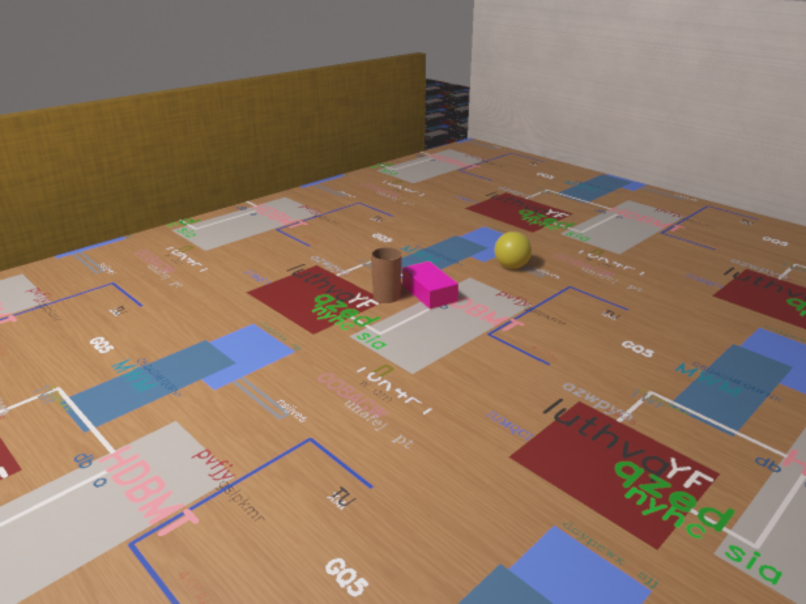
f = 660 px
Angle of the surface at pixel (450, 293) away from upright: 1°
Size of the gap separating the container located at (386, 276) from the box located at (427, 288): 0.01 m
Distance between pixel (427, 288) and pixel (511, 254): 0.12 m
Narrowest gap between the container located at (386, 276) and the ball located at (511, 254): 0.13 m
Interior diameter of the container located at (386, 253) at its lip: 0.03 m
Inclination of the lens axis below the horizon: 29°
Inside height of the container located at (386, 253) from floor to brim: 0.05 m
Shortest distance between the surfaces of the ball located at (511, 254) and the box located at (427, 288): 0.08 m
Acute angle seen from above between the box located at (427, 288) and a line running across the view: 62°
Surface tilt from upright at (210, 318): 90°
